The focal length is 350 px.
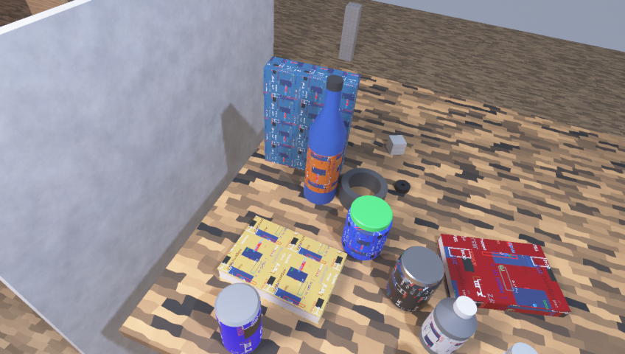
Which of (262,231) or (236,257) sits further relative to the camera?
(262,231)

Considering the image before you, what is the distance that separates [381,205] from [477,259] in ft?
0.765

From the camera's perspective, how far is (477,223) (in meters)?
0.803

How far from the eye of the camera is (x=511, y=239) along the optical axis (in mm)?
777

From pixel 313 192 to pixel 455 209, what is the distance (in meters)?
0.347

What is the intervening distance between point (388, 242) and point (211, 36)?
2.299 feet

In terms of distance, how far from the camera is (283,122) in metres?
0.794

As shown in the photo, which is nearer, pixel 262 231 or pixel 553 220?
pixel 262 231

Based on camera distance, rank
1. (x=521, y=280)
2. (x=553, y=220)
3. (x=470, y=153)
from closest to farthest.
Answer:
(x=521, y=280) < (x=553, y=220) < (x=470, y=153)

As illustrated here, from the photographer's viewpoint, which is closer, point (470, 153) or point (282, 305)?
point (282, 305)

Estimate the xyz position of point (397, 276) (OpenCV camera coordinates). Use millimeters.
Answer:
(148, 172, 599)

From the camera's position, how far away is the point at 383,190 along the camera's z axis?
30.91 inches

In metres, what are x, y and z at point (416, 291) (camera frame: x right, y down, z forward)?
(0.175, 0.192, 0.579)

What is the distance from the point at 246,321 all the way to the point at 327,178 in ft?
1.152

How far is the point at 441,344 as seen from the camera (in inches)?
21.71

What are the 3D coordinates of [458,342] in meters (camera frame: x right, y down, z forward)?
(0.226, 0.255, 0.533)

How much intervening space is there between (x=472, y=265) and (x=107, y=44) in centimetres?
81.2

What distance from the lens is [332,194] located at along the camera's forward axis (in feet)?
2.614

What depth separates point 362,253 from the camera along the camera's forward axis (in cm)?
68.3

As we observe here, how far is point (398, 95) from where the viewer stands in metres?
1.181

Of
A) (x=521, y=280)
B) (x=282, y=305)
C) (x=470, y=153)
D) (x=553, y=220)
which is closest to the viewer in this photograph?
(x=282, y=305)

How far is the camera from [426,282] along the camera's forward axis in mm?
563

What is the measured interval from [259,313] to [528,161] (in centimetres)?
87.7
